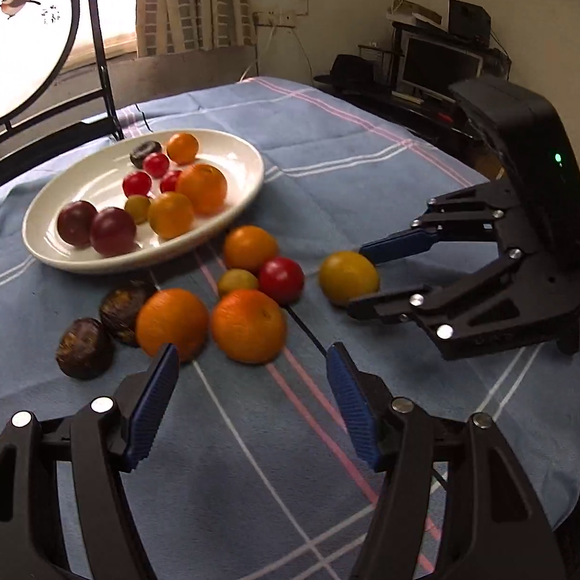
[request] If the monitor's image x-coordinate (increasing rightward) were mistakenly reported using the red tomato at [280, 277]'s, would the value be too small or too large?
[reply] Too small
[request] If the monitor were moved to exactly where the small orange at [249, 328] is, would it look smaller in the photo?
[reply] No
[request] To bring the red tomato at [280, 277] toward the monitor, should the gripper drag it leftward in the image?
[reply] No
[request] Viewed upside down, would the red tomato at [280, 277] look lower in the photo than the monitor?
[reply] No
